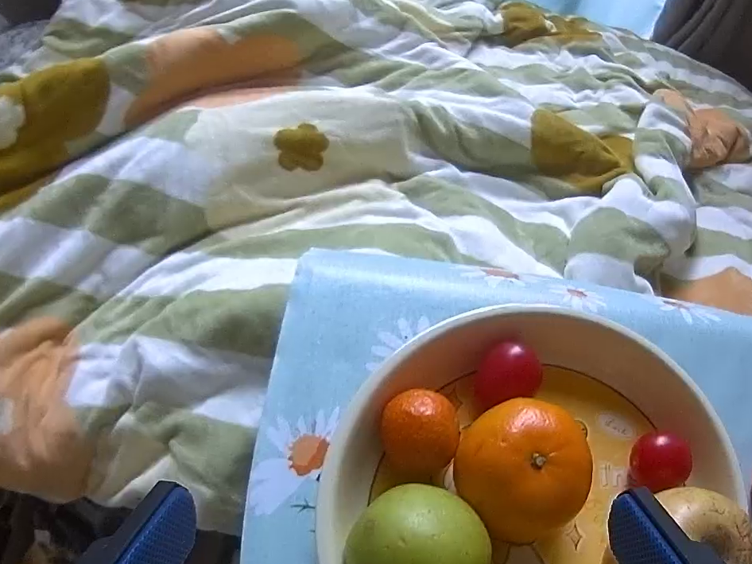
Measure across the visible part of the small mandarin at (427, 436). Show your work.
Real size ≈ 3.3 cm
Edge pixels: (378, 436), (460, 436)
Size in pixels = 460 − 378 = 82 px
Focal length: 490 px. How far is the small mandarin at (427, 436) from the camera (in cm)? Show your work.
Distance = focal length × real size ÷ size in pixels = 490 × 3.3 ÷ 82 = 19.7 cm
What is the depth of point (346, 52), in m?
0.661
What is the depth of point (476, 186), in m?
0.586
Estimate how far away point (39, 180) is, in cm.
49.4
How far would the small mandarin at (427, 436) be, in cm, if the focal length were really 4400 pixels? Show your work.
Distance = focal length × real size ÷ size in pixels = 4400 × 3.3 ÷ 82 = 177.1 cm
